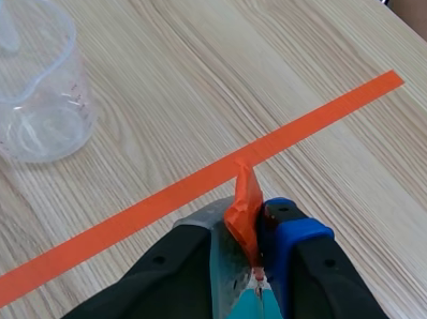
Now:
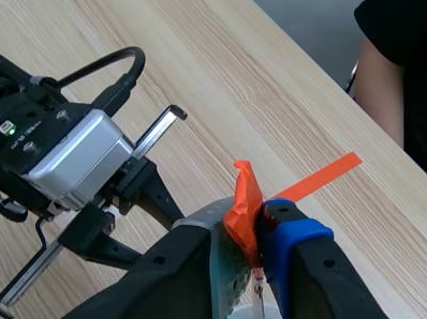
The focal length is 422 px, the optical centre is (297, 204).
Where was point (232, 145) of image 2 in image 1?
[235, 60]
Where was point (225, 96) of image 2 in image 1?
[228, 3]
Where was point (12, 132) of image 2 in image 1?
out of view
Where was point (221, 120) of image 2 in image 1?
[222, 31]
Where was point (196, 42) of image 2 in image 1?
out of view
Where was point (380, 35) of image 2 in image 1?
out of view
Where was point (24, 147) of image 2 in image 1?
out of view
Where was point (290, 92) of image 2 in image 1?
out of view
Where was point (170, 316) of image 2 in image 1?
on the gripper
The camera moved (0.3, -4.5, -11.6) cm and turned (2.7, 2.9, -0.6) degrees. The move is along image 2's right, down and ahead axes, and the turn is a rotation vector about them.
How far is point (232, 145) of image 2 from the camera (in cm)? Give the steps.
Match in image 1: (235, 60)
Lens distortion: small
Corrected for the turn = (235, 60) rotated by (-2.7, -2.9, 0.6) degrees = (215, 80)
Parallax in y = 80 − 145 = -65 px
Pixels from centre = 80 − 204 = -124 px
Depth = (focal length × move down − pixels from centre × move ahead) ÷ parallax = (422 × (-4.5) − (-124) × (-11.6)) ÷ (-65) = (-1899 − 1438.4) ÷ (-65) = -3337.4 ÷ (-65) = 51.3 cm
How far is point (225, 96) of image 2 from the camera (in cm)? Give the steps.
Match in image 1: (228, 3)
Lens distortion: small
Corrected for the turn = (228, 3) rotated by (-2.7, -2.9, 0.6) degrees = (210, 24)
Parallax in y = 24 − 96 = -72 px
Pixels from centre = 24 − 204 = -180 px
Depth = (focal length × move down − pixels from centre × move ahead) ÷ parallax = (422 × (-4.5) − (-180) × (-11.6)) ÷ (-72) = (-1899 − 2088) ÷ (-72) = -3987 ÷ (-72) = 55.4 cm
